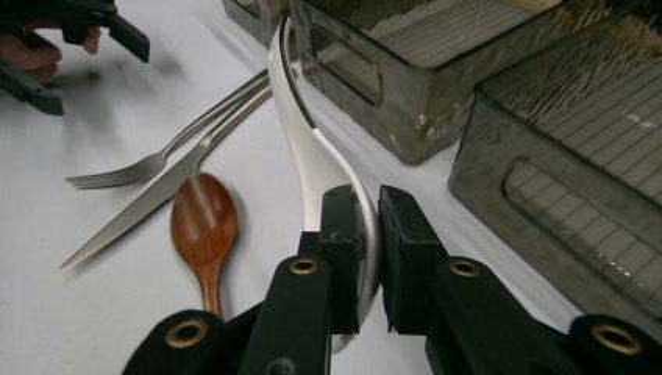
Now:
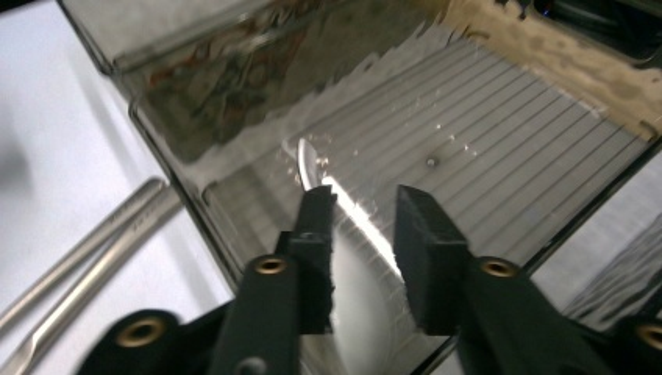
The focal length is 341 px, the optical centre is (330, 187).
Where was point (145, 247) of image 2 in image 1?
[269, 100]
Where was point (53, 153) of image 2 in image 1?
[195, 59]
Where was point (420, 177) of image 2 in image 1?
hidden
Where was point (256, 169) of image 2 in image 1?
[339, 63]
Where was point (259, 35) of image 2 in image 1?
out of view
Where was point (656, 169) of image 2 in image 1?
hidden
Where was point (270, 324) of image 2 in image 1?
on the gripper
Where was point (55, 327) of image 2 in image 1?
[219, 133]
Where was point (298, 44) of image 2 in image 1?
out of view
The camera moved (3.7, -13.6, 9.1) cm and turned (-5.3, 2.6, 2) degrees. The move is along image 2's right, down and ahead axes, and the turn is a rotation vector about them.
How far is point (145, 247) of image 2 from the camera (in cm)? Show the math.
Match in image 1: (269, 100)
Lens distortion: small
Without the rotation = (269, 100) rotated by (5.3, -2.6, -2) degrees = (247, 67)
Parallax in y = 67 - 247 = -180 px
Pixels from centre = 67 - 187 = -120 px
Depth = (focal length * move down - pixels from centre * move ahead) / parallax = (341 * (-13.6) - (-120) * 9.1) / (-180) = (-4637.6 - (-1092)) / (-180) = -3545.6 / (-180) = 19.7 cm
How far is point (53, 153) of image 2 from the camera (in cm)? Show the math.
Match in image 1: (195, 59)
Lens distortion: small
Without the rotation = (195, 59) rotated by (5.3, -2.6, -2) degrees = (166, 24)
Parallax in y = 24 - 153 = -129 px
Pixels from centre = 24 - 187 = -163 px
Depth = (focal length * move down - pixels from centre * move ahead) / parallax = (341 * (-13.6) - (-163) * 9.1) / (-129) = (-4637.6 - (-1483.3)) / (-129) = -3154.3 / (-129) = 24.5 cm
